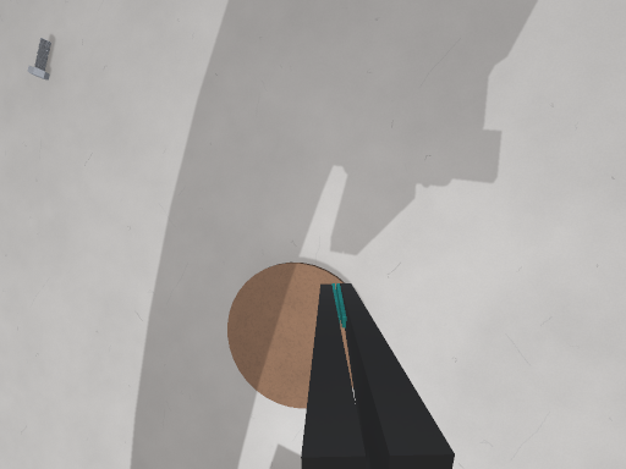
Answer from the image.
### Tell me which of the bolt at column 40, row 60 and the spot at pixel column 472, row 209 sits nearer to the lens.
spot at pixel column 472, row 209

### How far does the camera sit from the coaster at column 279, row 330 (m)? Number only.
0.164

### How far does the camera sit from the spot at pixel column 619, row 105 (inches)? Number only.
5.1

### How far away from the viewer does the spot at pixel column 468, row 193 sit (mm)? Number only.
143

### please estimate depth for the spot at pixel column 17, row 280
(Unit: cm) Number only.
21.0

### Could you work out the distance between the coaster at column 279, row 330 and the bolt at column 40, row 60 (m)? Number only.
0.256

